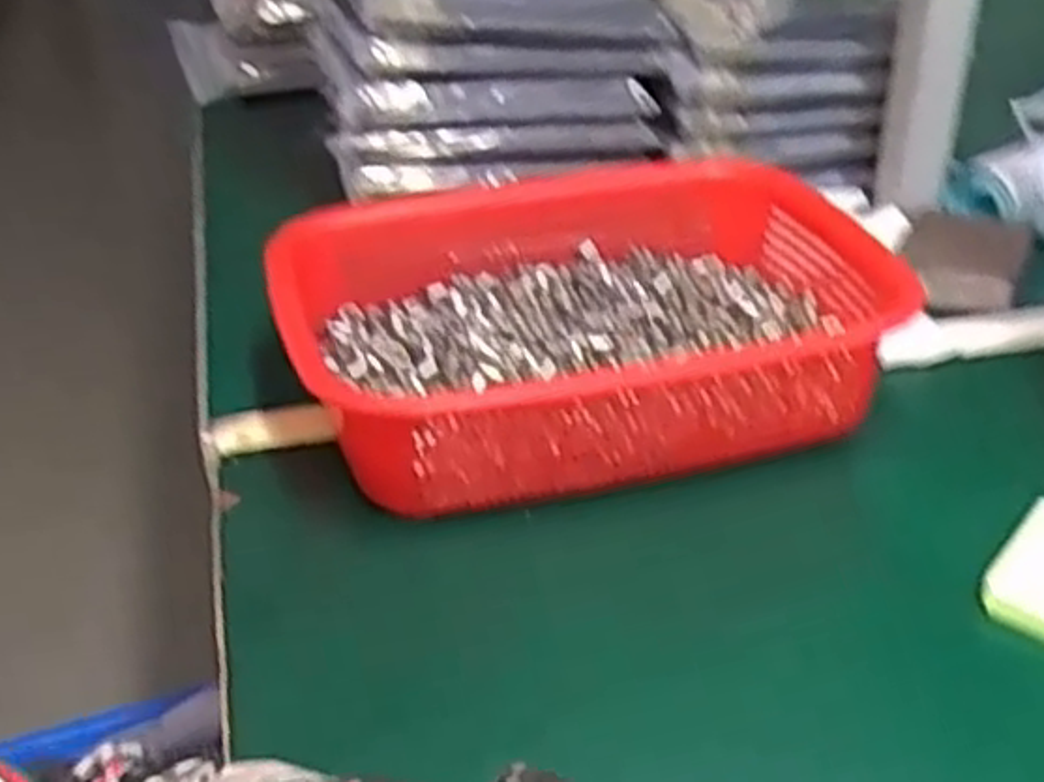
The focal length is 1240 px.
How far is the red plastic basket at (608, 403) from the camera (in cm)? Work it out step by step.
Edge pixels: (294, 371), (918, 280)
True size ≈ 30.9 cm
Apparent size = √((918 − 294)² + (371 − 280)²) = 631 px
Distance from the camera = focal length × true size ÷ apparent size = 1240 × 30.9 ÷ 631 = 60.7 cm
